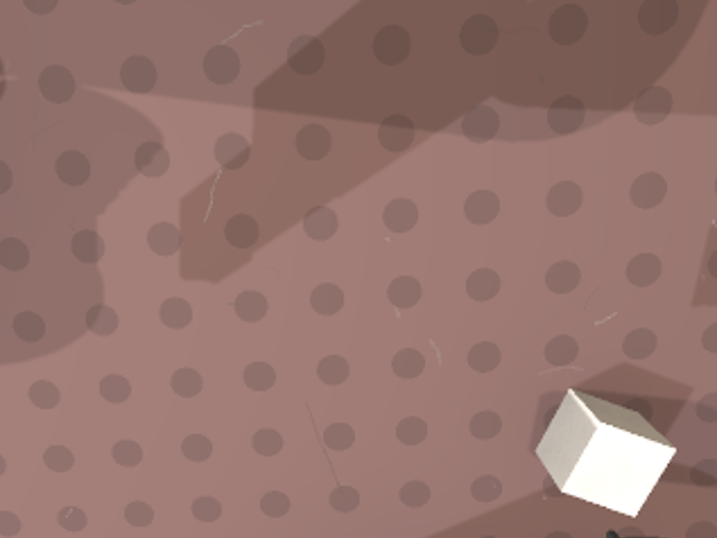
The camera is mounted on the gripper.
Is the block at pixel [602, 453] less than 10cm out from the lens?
No
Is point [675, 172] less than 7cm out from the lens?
No
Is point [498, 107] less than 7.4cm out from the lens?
No
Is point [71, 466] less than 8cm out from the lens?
No
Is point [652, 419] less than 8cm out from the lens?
No
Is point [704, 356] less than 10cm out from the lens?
No
